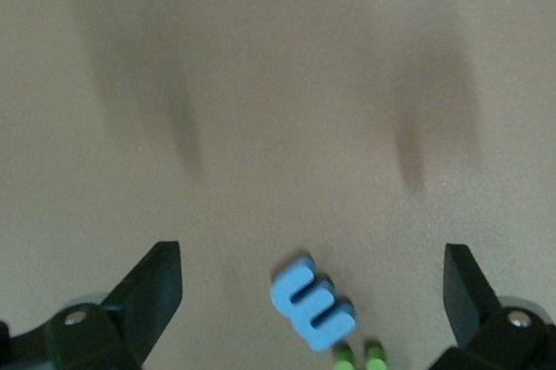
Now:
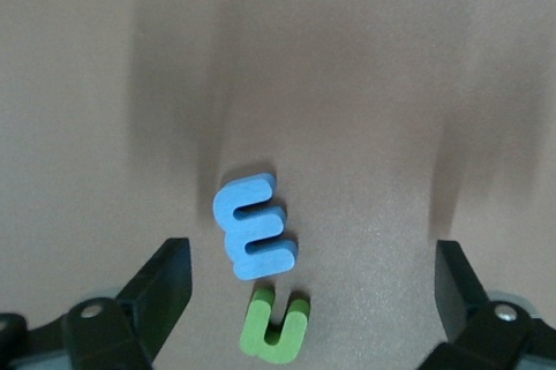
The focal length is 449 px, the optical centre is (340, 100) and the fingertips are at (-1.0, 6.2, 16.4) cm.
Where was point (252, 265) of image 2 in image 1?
[322, 336]
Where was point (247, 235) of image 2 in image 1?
[308, 314]
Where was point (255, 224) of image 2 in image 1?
[310, 302]
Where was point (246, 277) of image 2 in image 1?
[321, 347]
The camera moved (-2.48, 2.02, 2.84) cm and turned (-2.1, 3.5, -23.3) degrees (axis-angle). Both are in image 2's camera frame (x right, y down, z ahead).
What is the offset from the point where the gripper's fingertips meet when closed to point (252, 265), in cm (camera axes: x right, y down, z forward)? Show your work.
Match in image 1: (322, 336)
Lens distortion: small
With the camera's turn undone = (322, 336) rotated by (2.1, -3.5, 23.3) degrees = (208, 287)
Shift in x = 208 − 252 = -44 px
Pixels from centre = 208 − 340 = -132 px
Depth = (focal length × move right − pixels from centre × move ahead) ÷ shift = (449 × (-2.48) − (-132) × 2.84) ÷ (-44) = (-1113.52 − (-374.88)) ÷ (-44) = -738.64 ÷ (-44) = 16.8 cm
Right of the camera = (x − centre x) × depth ÷ focal length = (252 − 340) × 16.8 ÷ 449 = -3.3 cm
Down from the camera = (y − centre y) × depth ÷ focal length = (265 − 100) × 16.8 ÷ 449 = 6.2 cm
Offset = (right, down, depth) − fingertips = (-3.3, 6.2, 16.8) − (-1.0, 6.2, 16.4) = (-2.3, 0.0, 0.4) cm
Between the fingers? maybe
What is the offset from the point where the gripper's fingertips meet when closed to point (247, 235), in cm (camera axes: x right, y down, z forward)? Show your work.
Match in image 1: (308, 314)
Lens distortion: small
With the camera's turn undone = (308, 314) rotated by (2.1, -3.5, 23.3) degrees = (203, 262)
Shift in x = 203 − 247 = -44 px
Pixels from centre = 203 − 340 = -137 px
Depth = (focal length × move right − pixels from centre × move ahead) ÷ shift = (449 × (-2.48) − (-137) × 2.84) ÷ (-44) = (-1113.52 − (-389.08)) ÷ (-44) = -724.44 ÷ (-44) = 16.5 cm
Right of the camera = (x − centre x) × depth ÷ focal length = (247 − 340) × 16.5 ÷ 449 = -3.4 cm
Down from the camera = (y − centre y) × depth ÷ focal length = (235 − 100) × 16.5 ÷ 449 = 5.0 cm
Offset = (right, down, depth) − fingertips = (-3.4, 5.0, 16.5) − (-1.0, 6.2, 16.4) = (-2.4, -1.2, 0.1) cm
Between the fingers? maybe
